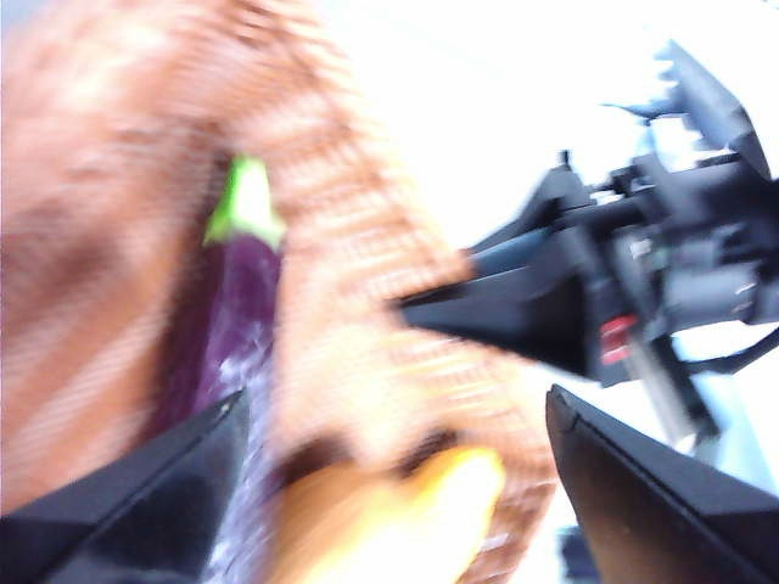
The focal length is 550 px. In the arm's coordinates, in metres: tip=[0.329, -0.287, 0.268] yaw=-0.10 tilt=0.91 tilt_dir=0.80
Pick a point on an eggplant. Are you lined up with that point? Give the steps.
Eggplant: pixel (231, 316)
Going straight down, the gripper lands at: (270, 423)
Error right in the picture ≈ -0.017 m
Error up in the picture ≈ 0.035 m
Picture right, in the arm's axes = (cos(yaw), sin(yaw)) = (cos(-0.10), sin(-0.10)) = (0.995, -0.100)
Picture up, in the arm's axes = (-sin(yaw), cos(yaw)) = (0.100, 0.995)
Move = error right × picture right + error up × picture up = -0.017 × (0.995, -0.100) + 0.035 × (0.100, 0.995) = (-0.013, 0.037) m
Goal = tip + move = (0.329, -0.287) + (-0.013, 0.037) = (0.316, -0.250) m
Distance to move = √((-0.013)² + 0.037²) = 0.039 m
Lined up (within 0.02 m)? 0.039 ≥ 0.02, so no
